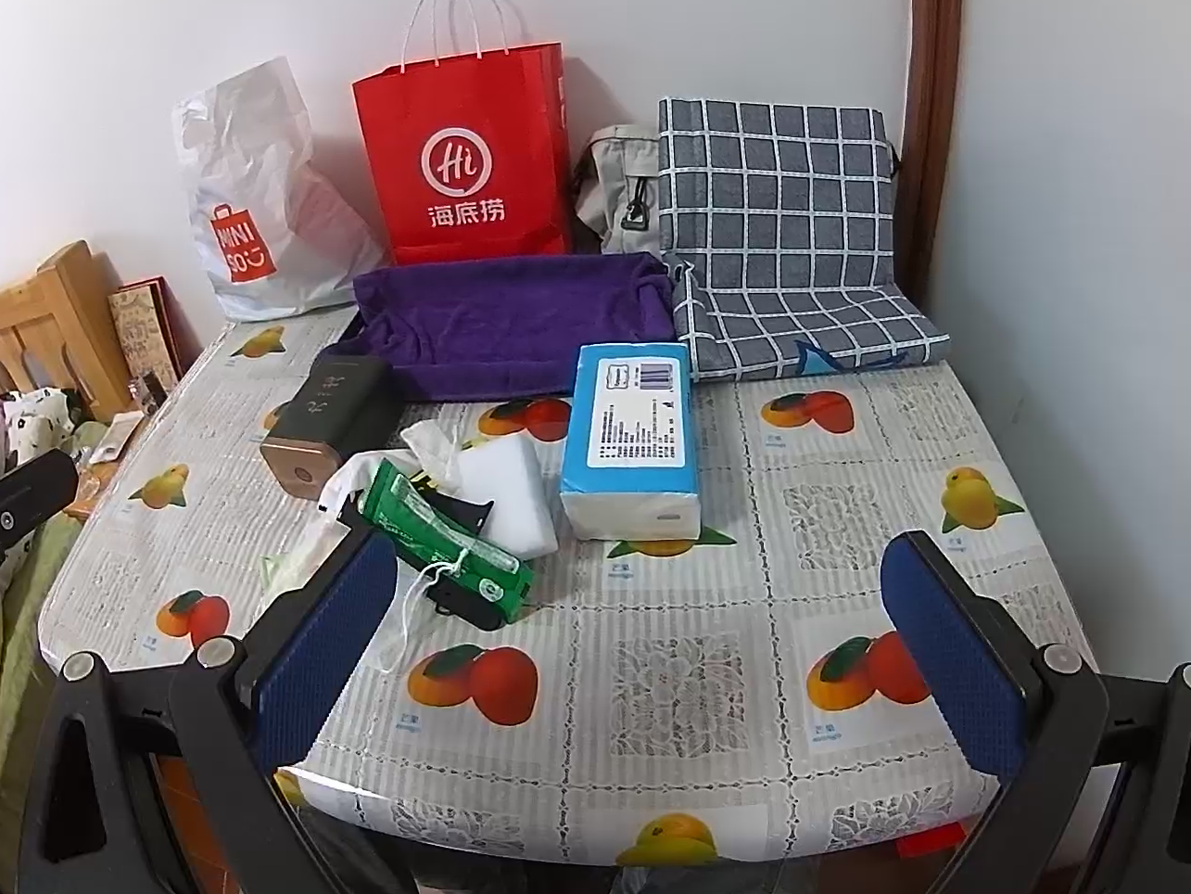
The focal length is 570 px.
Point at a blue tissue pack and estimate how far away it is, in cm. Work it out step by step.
Location: (631, 439)
Opposite edges: (564, 447), (695, 441)
Span in pixels = √((695 − 564)² + (447 − 441)²) = 131 px
Physical span ≈ 8.9 cm
Distance = focal length × physical span ÷ span in pixels = 570 × 8.9 ÷ 131 = 38.7 cm
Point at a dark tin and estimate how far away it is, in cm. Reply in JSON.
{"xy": [327, 420], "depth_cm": 40.0}
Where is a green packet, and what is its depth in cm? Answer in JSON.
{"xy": [443, 541], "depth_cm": 32.9}
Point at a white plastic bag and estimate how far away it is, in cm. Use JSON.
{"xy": [262, 211], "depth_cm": 52.8}
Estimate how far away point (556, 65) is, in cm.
59.8
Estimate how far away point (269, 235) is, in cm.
54.5
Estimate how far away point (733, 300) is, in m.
0.59
